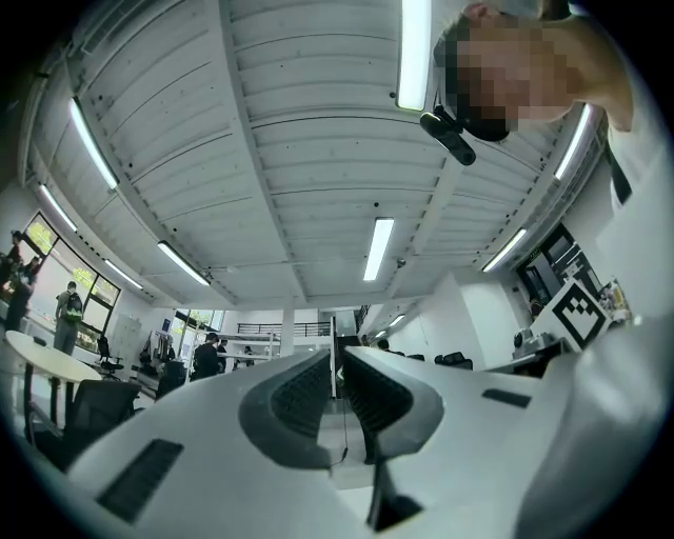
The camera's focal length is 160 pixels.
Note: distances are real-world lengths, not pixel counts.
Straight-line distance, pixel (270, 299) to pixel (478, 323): 4.61 metres.
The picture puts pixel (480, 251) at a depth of 2.68 metres.
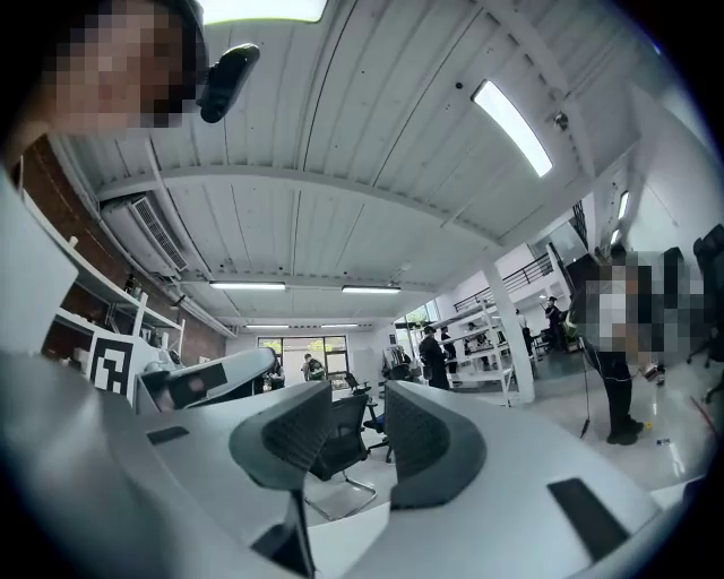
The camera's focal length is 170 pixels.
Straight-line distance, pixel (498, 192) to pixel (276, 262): 3.38 metres.
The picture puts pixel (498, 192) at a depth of 1.69 metres.
